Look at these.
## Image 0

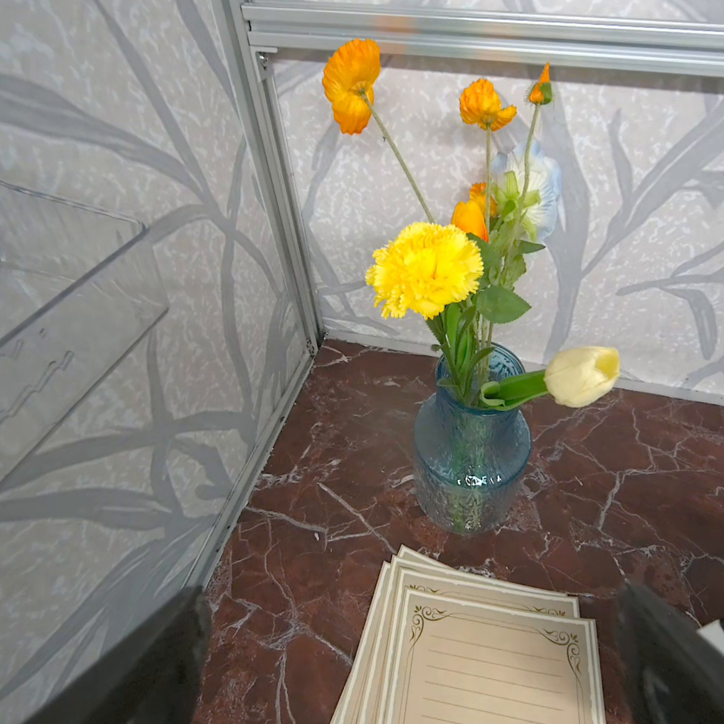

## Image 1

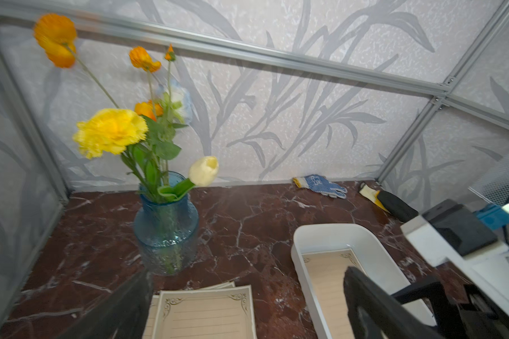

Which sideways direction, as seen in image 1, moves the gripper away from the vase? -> right
